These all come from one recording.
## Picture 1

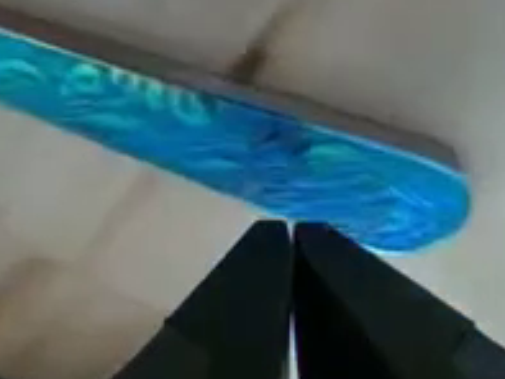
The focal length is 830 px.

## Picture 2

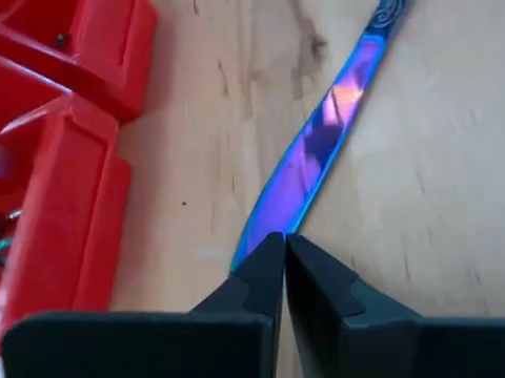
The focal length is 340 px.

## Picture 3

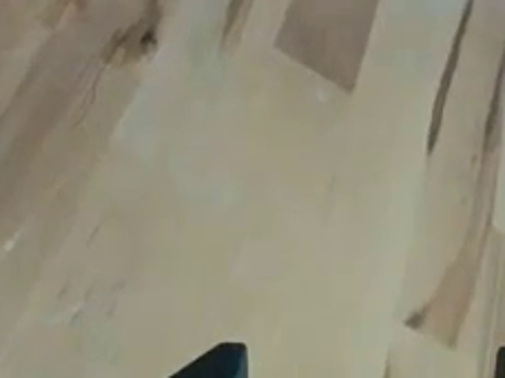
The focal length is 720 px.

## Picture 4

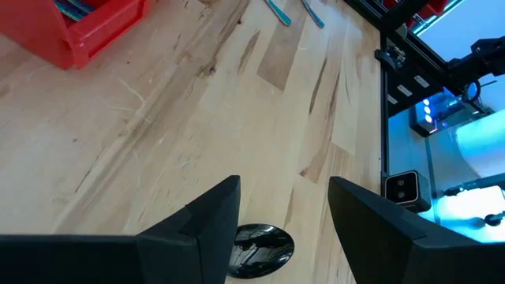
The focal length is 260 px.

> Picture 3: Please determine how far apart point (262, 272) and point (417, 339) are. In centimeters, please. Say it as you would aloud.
eight centimetres
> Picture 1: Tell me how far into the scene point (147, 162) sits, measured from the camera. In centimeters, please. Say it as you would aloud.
eleven centimetres
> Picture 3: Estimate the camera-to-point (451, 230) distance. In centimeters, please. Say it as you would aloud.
thirty-three centimetres
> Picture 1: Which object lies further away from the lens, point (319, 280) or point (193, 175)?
point (193, 175)
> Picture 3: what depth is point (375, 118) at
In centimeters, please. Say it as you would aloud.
thirty-four centimetres
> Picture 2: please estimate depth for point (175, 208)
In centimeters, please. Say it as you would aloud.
sixteen centimetres
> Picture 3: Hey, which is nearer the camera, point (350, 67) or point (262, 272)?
point (262, 272)
